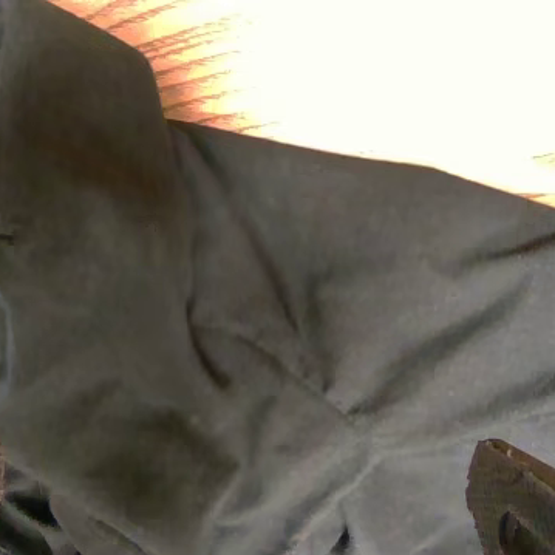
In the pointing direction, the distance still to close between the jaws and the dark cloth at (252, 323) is 5 in.
